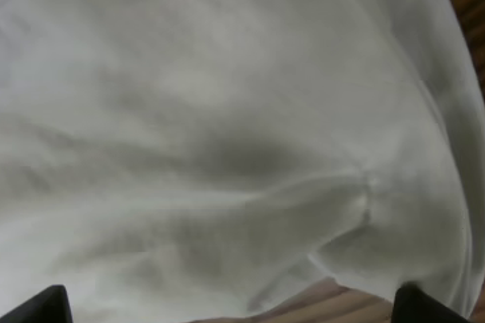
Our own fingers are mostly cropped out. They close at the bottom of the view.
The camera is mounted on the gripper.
Question: left or right to line up w/ the white cloth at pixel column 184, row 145?
Answer: Left

Question: I want to know how far the white cloth is from the camera.
Answer: 11 centimeters

